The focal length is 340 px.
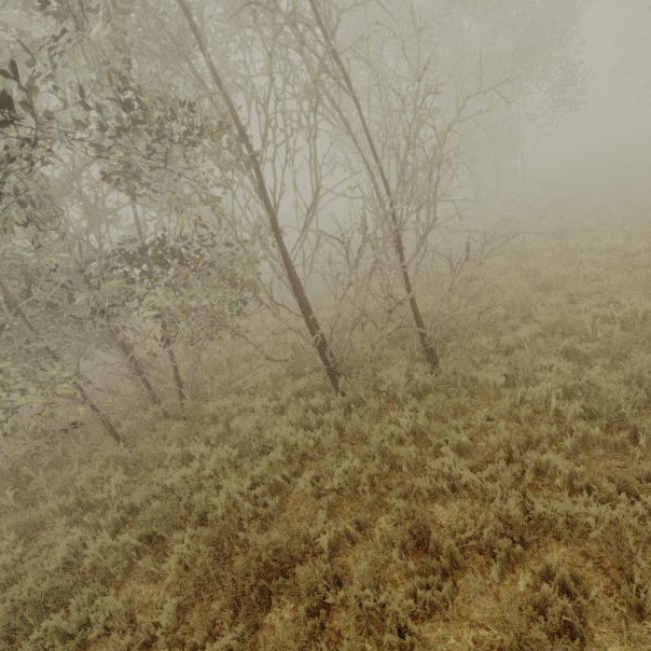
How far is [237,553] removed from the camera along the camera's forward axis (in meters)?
4.70

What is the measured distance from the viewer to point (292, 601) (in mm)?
3924

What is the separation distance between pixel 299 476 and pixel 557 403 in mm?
3950

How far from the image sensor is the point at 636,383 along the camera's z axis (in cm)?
488

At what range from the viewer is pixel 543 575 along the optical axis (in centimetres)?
329

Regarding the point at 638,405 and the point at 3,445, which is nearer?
the point at 638,405

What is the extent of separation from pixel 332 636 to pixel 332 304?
337 inches

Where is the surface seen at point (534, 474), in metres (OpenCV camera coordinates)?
(2.55, 1.82, 4.20)

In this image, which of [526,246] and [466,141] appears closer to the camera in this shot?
[526,246]

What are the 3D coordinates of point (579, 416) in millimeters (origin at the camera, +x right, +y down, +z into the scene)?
(3539, 1268, 4764)

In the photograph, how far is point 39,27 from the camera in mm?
5319

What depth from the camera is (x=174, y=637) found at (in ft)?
12.6

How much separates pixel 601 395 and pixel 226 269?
7.09 m

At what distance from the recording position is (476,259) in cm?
550

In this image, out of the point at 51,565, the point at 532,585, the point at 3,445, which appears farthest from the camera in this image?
the point at 3,445

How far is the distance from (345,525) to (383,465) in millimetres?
1106

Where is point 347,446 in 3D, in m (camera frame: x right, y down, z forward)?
(0.36, 1.96, 5.61)

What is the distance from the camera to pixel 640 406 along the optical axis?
14.8ft

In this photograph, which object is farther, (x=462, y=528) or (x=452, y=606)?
(x=462, y=528)

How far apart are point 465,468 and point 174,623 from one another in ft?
12.7

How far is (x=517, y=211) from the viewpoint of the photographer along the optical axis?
14.2 meters

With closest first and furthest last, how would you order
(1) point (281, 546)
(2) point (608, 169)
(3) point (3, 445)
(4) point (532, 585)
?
1. (4) point (532, 585)
2. (1) point (281, 546)
3. (3) point (3, 445)
4. (2) point (608, 169)
